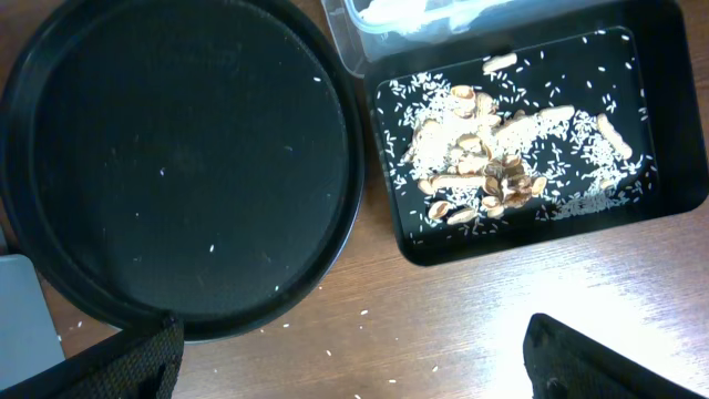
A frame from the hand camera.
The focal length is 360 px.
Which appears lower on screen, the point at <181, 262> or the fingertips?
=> the fingertips
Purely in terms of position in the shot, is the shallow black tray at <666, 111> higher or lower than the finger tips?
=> higher
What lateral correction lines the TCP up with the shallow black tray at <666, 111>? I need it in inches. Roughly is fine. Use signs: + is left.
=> -11
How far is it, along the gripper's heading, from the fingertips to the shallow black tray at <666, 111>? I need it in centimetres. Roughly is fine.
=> 26
